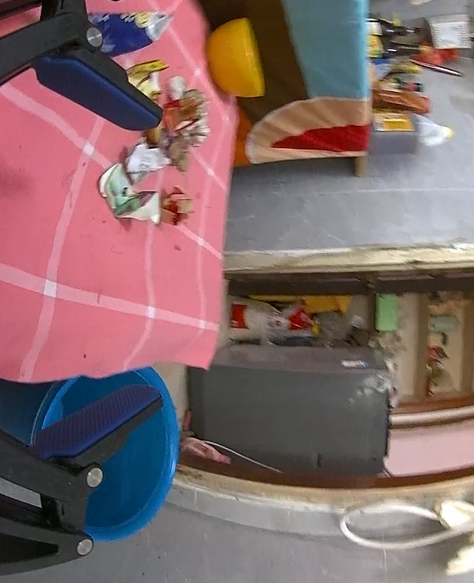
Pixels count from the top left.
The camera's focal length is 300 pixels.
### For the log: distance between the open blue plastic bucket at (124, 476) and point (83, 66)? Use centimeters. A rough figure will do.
Approximately 52 cm.

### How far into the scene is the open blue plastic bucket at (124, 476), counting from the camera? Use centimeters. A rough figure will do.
Approximately 39 cm.

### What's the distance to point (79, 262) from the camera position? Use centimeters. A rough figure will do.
Approximately 18 cm.

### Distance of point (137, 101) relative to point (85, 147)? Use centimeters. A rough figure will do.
Approximately 14 cm.

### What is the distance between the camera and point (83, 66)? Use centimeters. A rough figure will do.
Approximately 5 cm.

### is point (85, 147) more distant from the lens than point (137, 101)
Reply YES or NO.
YES.

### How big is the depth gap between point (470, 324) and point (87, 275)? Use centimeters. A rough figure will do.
Approximately 138 cm.

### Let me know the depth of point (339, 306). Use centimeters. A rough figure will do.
Approximately 160 cm.

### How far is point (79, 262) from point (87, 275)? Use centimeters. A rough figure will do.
Approximately 1 cm.

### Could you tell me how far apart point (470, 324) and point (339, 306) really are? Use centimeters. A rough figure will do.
Approximately 105 cm.

